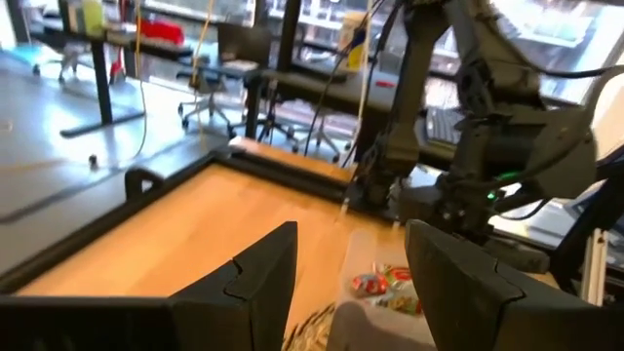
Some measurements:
Q1. is the spot at (302, 175) more distant from the lens than the spot at (111, 53)
Write 1 for yes and 0 for no.
A1. 0

Q2. is the spot at (397, 243) more distant from the lens than the spot at (426, 131)
Write 1 for yes and 0 for no.
A2. 0

Q3. is the spot at (574, 35) more distant from the lens than the spot at (378, 179)
Write 1 for yes and 0 for no.
A3. 1

Q4. Is the camera more than 1000 mm away from the spot at (239, 52)? Write 1 for yes and 0 for no.
A4. 1

Q5. Please estimate how far the spot at (111, 53) lies from the spot at (426, 131).
A5. About 3809 mm, straight-line.

